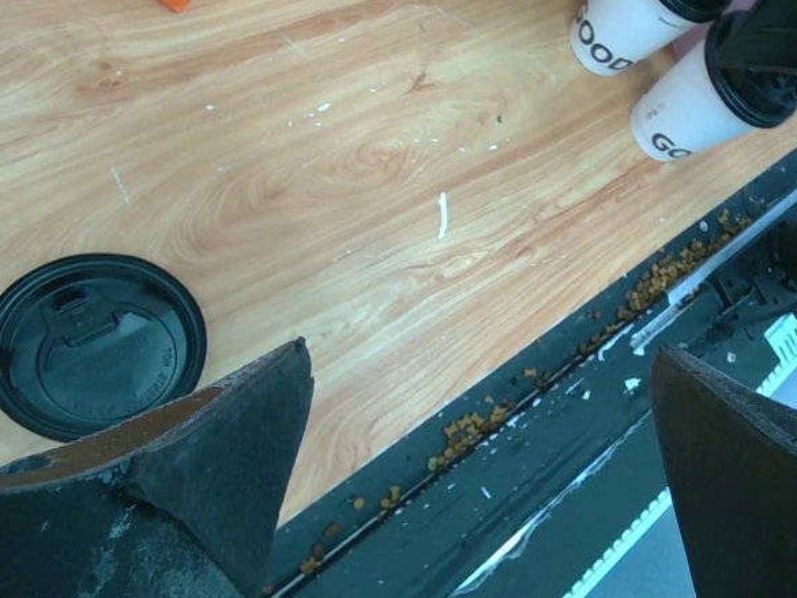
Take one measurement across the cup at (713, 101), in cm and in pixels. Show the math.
Actual size ≈ 7.2 cm
Endpoints: (677, 65), (745, 132)
Apparent size = √((745 - 677)² + (132 - 65)²) = 95 px
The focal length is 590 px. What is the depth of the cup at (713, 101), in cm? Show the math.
Depth = focal length × actual size / apparent size = 590 × 7.2 / 95 = 44.7 cm
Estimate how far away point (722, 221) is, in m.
0.547
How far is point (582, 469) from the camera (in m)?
0.421
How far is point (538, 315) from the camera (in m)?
0.433
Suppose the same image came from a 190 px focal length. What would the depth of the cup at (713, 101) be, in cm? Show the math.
Depth = focal length × actual size / apparent size = 190 × 7.2 / 95 = 14.4 cm
